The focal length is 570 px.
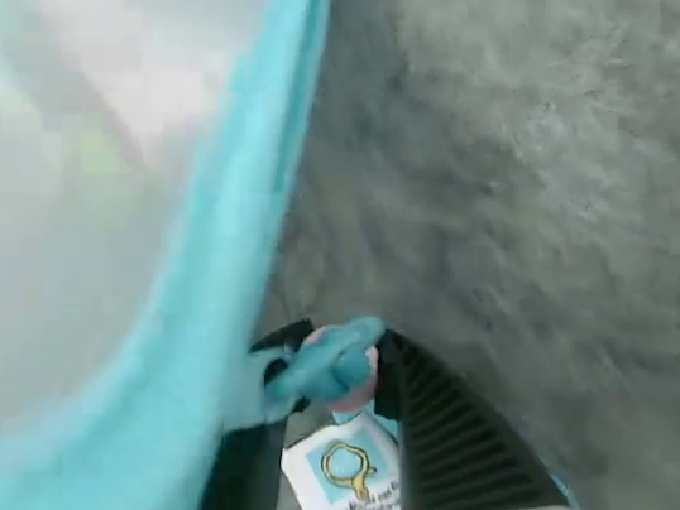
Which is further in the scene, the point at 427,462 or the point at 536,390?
the point at 536,390

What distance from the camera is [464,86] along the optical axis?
6.96 inches

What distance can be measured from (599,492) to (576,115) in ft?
0.353

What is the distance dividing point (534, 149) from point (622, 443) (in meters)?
0.087

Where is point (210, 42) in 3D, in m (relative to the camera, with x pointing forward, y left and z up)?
(0.180, 0.040, 0.066)

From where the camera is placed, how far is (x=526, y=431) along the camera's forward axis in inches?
6.02

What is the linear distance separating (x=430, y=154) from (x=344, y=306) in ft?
0.175

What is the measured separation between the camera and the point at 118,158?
0.575 ft

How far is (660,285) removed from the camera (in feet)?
0.508

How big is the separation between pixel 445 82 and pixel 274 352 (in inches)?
4.22

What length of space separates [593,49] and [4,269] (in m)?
0.193

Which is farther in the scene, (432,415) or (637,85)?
(637,85)

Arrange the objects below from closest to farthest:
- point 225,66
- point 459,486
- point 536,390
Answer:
point 459,486, point 536,390, point 225,66

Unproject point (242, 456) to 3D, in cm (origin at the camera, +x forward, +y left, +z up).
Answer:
(9.5, 1.6, -3.3)

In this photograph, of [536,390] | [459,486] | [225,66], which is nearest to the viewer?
[459,486]

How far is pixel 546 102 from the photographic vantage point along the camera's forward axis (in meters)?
0.171

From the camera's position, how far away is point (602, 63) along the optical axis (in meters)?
0.172

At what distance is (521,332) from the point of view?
158 millimetres

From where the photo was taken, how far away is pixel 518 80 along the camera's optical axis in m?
0.174

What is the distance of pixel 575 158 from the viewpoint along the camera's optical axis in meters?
0.166

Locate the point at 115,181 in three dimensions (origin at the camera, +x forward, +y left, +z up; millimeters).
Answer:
(174, 66, 22)

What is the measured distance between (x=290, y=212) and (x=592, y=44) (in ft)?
0.353

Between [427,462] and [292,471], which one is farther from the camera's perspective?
[292,471]
